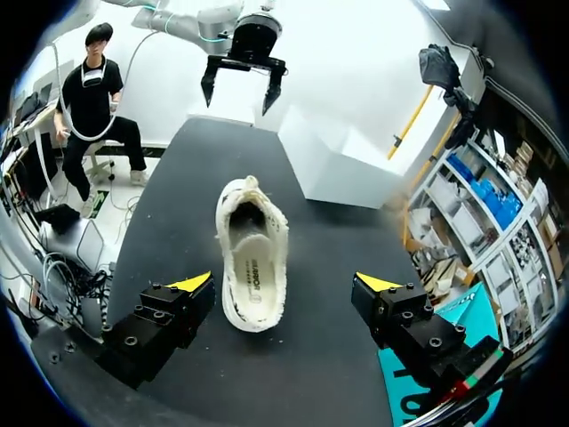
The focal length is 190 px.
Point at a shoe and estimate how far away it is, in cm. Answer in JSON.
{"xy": [252, 224], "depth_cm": 24.2}
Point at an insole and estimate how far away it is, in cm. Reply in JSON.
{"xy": [255, 289], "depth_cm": 22.4}
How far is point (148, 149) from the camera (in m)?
1.411
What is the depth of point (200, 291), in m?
0.090
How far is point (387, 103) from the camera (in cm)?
140.0
